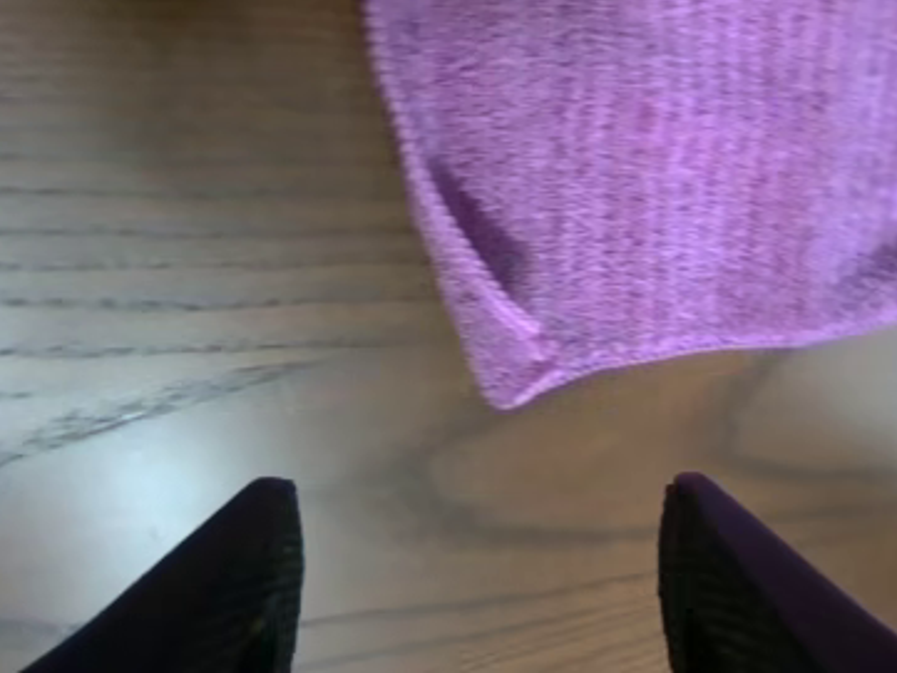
Along the tool axis, the pink-purple cloth at (798,23) sits beyond the tool tip by 13.8 cm.
The side of the gripper that the pink-purple cloth at (798,23) is on is the right.
In gripper coordinates, the vertical delta from the gripper's pointing axis to the pink-purple cloth at (798,23) is 2.8 cm up.
